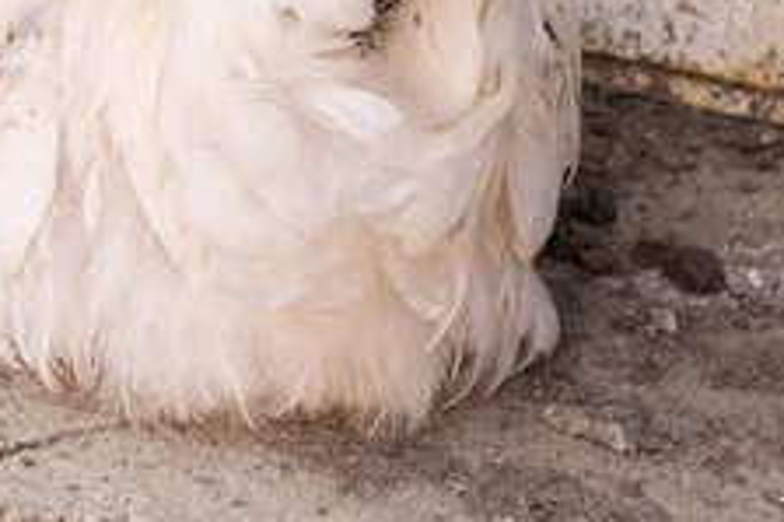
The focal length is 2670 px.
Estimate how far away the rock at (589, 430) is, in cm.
279.3
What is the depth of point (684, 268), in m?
3.168
